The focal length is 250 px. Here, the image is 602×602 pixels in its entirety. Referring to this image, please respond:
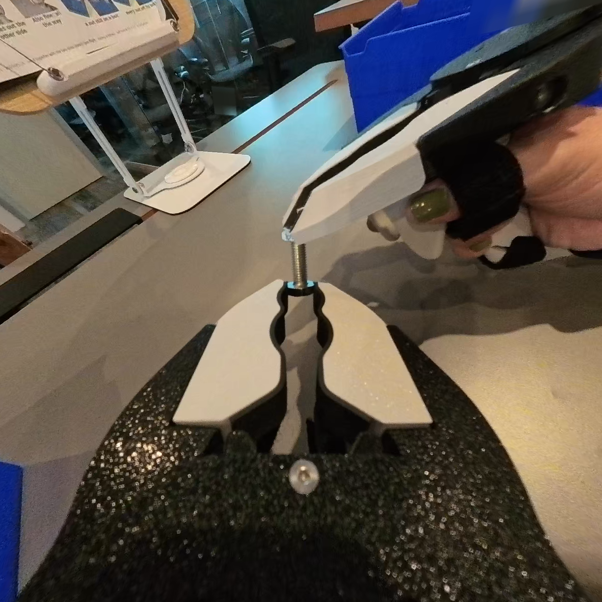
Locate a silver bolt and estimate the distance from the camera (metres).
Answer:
[298, 264], 0.125 metres

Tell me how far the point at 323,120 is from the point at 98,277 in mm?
436

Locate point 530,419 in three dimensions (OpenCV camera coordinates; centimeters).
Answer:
(11.6, 6.0, 12.8)

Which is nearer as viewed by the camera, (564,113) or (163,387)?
(163,387)

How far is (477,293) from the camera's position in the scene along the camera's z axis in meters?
0.177

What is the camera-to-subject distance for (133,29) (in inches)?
12.93

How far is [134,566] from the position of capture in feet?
0.129

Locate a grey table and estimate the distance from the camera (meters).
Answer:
(136,293), 0.280 meters

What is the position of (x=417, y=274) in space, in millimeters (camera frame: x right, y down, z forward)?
(92, -21, 200)

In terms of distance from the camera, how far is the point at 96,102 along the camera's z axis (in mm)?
3110

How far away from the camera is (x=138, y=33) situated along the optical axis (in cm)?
33.3

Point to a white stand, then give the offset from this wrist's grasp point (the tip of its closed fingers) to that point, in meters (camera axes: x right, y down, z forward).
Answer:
(192, 176), offset (-0.185, -0.203, 0.285)

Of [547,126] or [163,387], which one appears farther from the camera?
[547,126]

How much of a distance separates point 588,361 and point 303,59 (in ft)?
5.200

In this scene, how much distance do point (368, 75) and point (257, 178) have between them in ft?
0.610

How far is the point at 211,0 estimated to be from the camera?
8.643 feet

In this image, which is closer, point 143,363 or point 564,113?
point 564,113

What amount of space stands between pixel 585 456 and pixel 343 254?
188mm

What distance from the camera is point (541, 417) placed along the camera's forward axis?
0.127 m

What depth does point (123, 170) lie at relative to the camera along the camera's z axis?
0.386 meters
